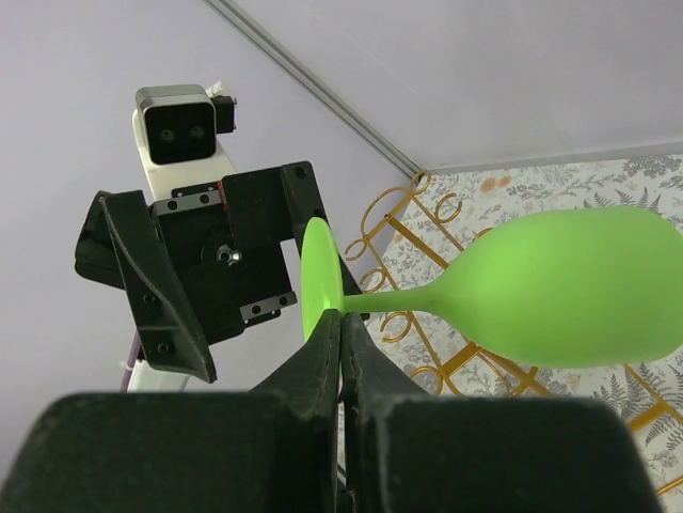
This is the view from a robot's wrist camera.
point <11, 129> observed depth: 28 in.
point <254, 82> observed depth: 36 in.
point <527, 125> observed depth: 31 in.
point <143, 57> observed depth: 31 in.
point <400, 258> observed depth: 40 in.
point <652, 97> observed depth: 24 in.
